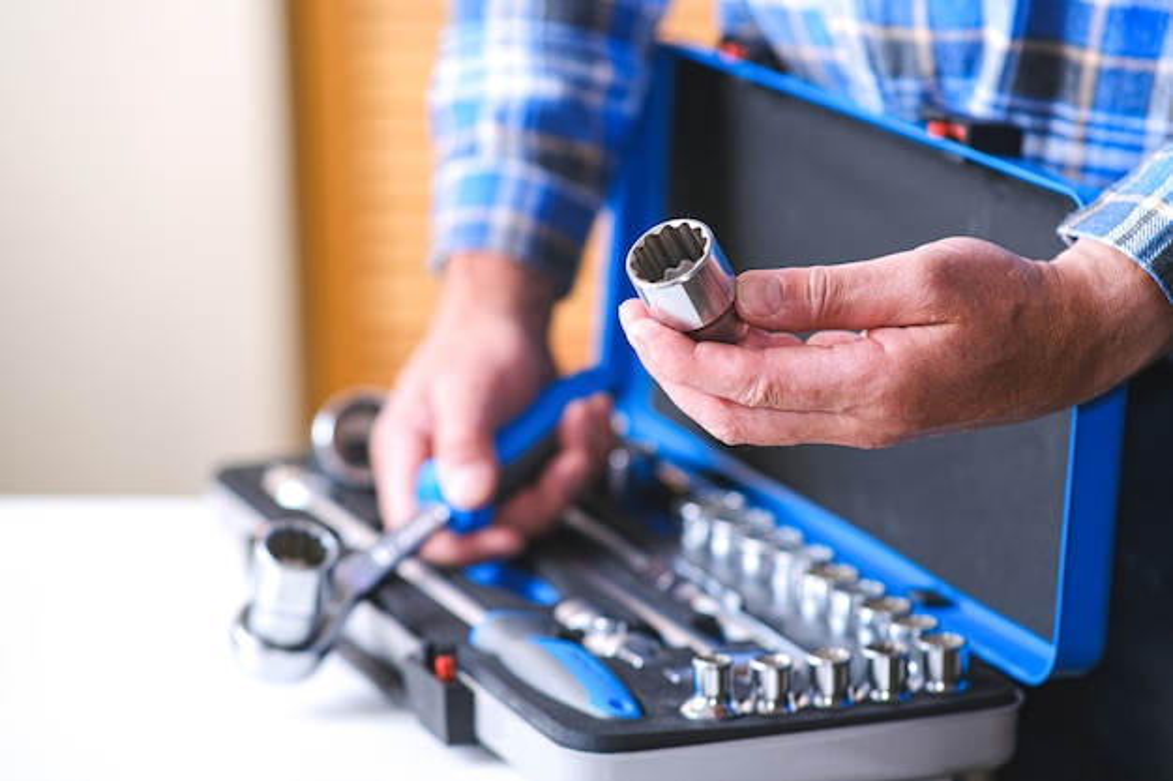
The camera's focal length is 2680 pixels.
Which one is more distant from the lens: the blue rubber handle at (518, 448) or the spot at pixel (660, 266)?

The blue rubber handle at (518, 448)

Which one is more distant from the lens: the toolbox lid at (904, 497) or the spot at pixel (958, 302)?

The toolbox lid at (904, 497)

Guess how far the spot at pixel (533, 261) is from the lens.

143.1 cm

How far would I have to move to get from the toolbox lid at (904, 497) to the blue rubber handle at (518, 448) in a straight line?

21.4 cm

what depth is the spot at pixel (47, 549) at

135.5 cm

